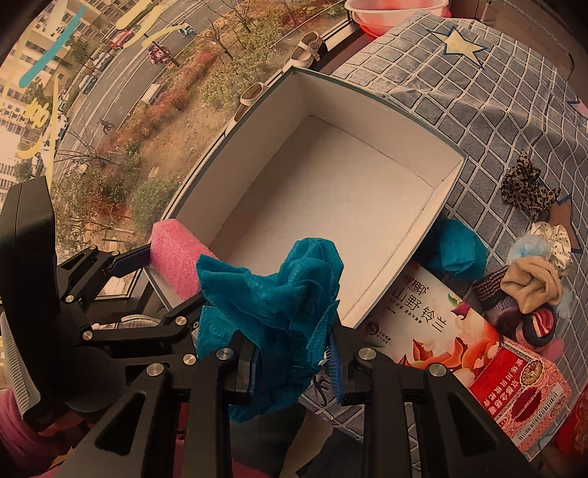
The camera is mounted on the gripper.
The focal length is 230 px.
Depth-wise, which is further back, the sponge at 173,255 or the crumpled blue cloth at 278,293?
sponge

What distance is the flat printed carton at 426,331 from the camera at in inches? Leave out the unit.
7

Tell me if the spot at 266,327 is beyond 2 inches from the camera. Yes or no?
Yes.

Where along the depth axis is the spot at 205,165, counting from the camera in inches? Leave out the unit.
8

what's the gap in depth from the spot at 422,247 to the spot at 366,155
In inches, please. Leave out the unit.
3

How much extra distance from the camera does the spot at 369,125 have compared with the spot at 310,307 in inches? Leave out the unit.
5

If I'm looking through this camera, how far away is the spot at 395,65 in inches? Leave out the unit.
11

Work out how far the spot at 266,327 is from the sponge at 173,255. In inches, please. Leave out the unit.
4

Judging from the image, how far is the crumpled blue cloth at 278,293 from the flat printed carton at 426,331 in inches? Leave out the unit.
7

